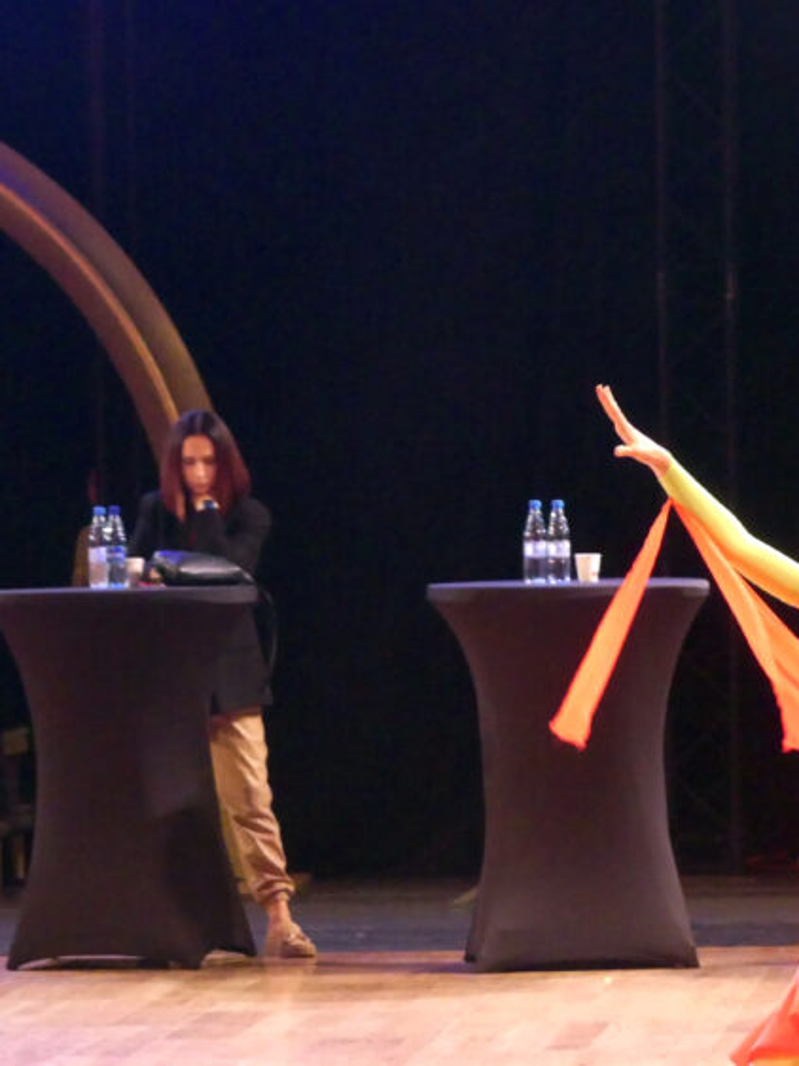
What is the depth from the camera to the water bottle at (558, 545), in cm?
2320.0
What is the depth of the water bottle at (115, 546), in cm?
2350.0
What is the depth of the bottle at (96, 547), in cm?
2350.0
